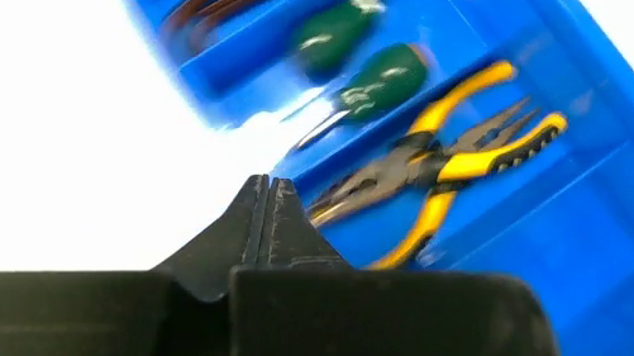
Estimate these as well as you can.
> how far do I still have to push forward to be even with the yellow-and-black pliers
Report lengths in m. No need to be exact.
0.09 metres
> Looking down the gripper's axis, how far ahead of the tips is the blue tray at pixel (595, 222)? Report lengths in m. No need to be exact.
0.07 metres
> Is the blue tray sitting left or right of the fingertips?
right
> whats the distance gripper tips -> the green-handled screwdriver at pixel (392, 76)
Report lengths in m. No need to be exact.
0.17 metres
> How far should you strafe to line up with the yellow-and-black pliers? Report lengths in m. No need to be exact.
0.08 metres to the right
